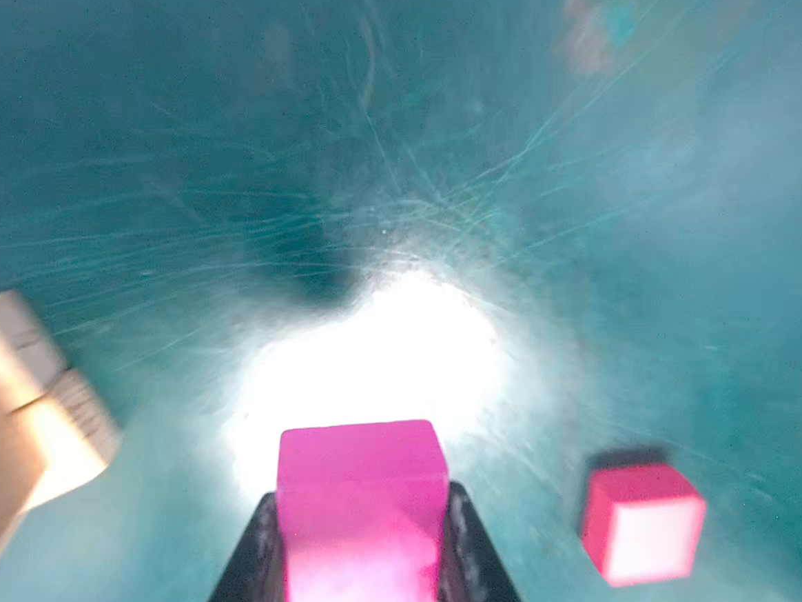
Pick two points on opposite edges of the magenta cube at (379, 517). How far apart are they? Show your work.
True size ≈ 3.0 cm
Opposite edges: (278, 517), (444, 517)
Size in pixels = 444 − 278 = 166 px
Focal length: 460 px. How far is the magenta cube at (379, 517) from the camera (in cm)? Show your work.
Distance = focal length × true size / size in pixels = 460 × 3.0 / 166 = 8.3 cm
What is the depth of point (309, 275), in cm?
13.3
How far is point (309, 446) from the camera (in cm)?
8.9
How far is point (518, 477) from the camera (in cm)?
16.1
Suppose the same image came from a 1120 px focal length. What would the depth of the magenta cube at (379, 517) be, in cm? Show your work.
Distance = focal length × true size / size in pixels = 1120 × 3.0 / 166 = 20.2 cm
